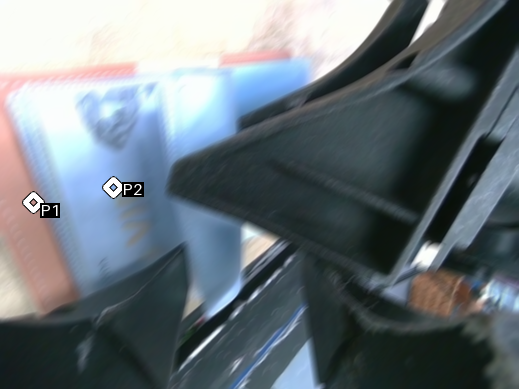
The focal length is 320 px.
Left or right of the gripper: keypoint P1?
Left.
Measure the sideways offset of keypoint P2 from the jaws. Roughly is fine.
5 centimetres to the left.
